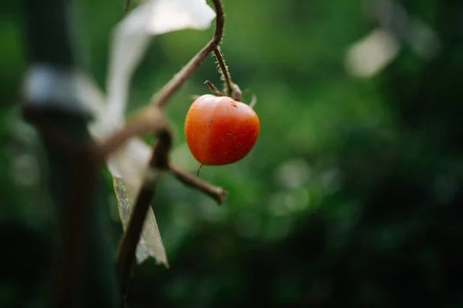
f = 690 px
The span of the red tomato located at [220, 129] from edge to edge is 3 cm.
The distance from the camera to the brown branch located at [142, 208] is 26 cm.
